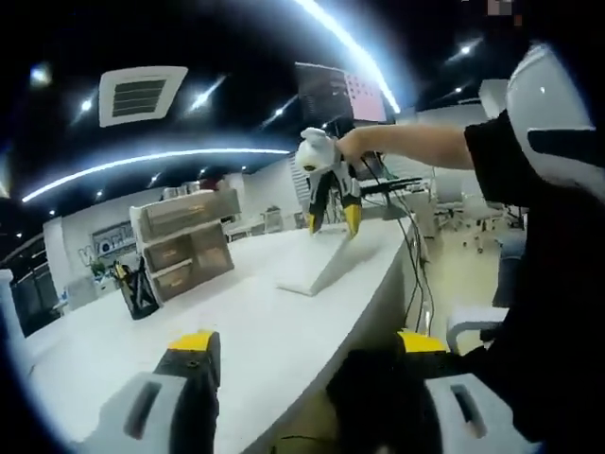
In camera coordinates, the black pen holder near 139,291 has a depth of 0.3 m.
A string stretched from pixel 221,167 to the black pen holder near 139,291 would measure 5.7 m.
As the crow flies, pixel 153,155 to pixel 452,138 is 4.1 m.
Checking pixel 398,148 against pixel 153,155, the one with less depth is pixel 398,148.
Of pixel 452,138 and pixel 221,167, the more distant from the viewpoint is pixel 221,167.
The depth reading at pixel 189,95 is 1.8 m.
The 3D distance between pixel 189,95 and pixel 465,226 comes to 4.7 m.
